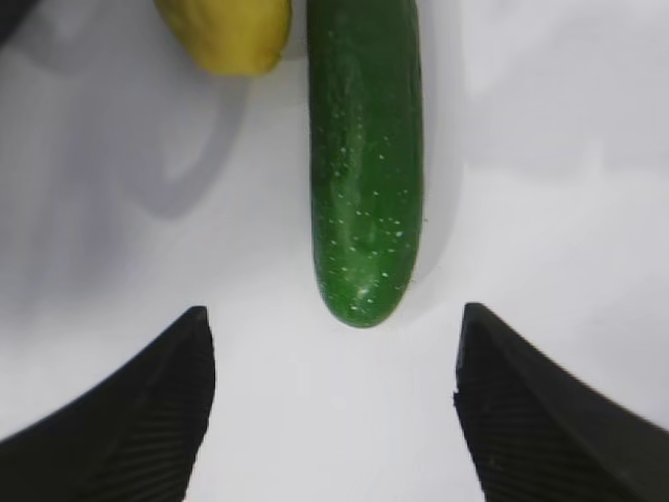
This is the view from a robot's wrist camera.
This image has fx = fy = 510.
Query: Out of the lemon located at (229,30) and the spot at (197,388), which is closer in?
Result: The spot at (197,388)
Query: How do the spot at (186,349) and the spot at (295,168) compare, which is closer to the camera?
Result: The spot at (186,349)
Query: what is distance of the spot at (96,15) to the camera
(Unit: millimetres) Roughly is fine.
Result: About 223 mm
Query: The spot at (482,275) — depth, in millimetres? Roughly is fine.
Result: About 225 mm
